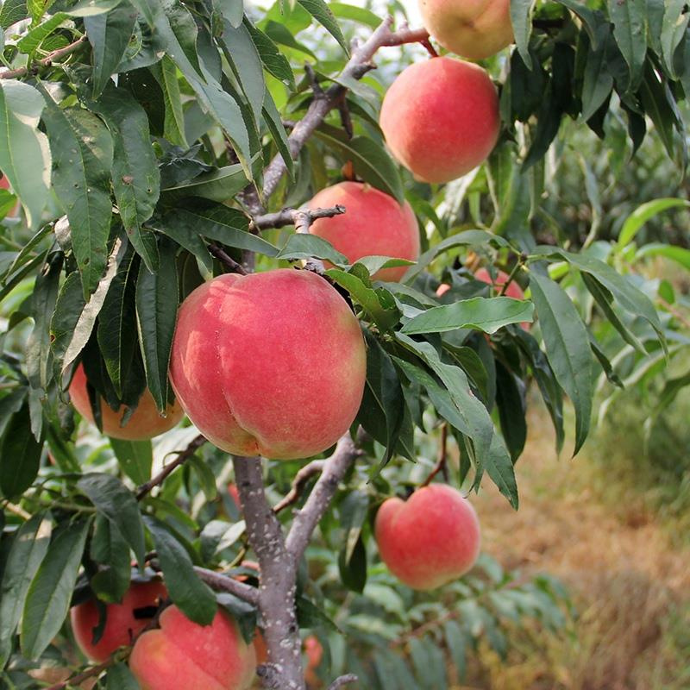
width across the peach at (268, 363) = 9 centimetres
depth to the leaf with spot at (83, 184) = 54 centimetres
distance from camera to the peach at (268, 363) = 60 centimetres
